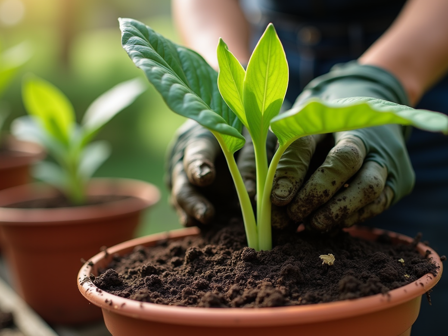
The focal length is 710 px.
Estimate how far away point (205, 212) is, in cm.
62.2
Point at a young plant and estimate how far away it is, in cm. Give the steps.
Pixel: (253, 106)
Opposite edges: (122, 41), (445, 132)
Size in pixels = √((445 − 122)² + (132 − 41)²) = 336 px
Real size ≈ 25.7 cm
Distance = focal length × real size / size in pixels = 710 × 25.7 / 336 = 54.3 cm
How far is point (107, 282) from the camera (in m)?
0.55
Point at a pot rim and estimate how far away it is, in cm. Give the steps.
Pixel: (250, 315)
Opposite edges: (82, 294), (439, 278)
Size in pixels = √((439 − 82)² + (294 − 278)²) = 357 px
Real size ≈ 23.7 cm
Distance = focal length × real size / size in pixels = 710 × 23.7 / 357 = 47.1 cm
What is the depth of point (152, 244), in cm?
66.7
